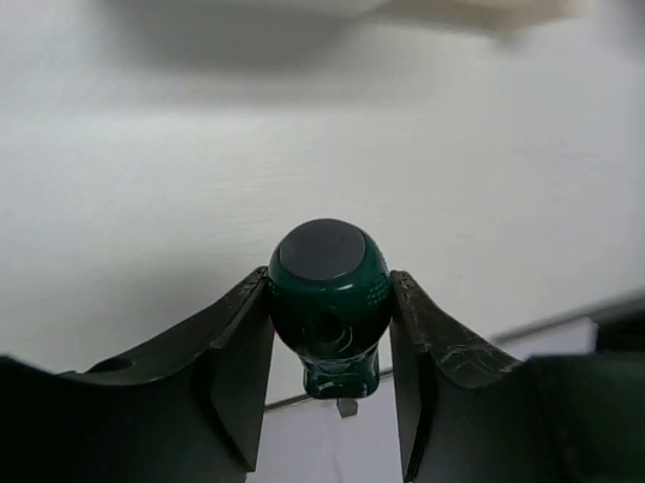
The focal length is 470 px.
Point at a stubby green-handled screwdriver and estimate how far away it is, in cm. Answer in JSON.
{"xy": [323, 282], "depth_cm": 11.9}
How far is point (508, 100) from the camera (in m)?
0.39
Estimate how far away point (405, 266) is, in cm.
38.0
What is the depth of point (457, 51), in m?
0.37
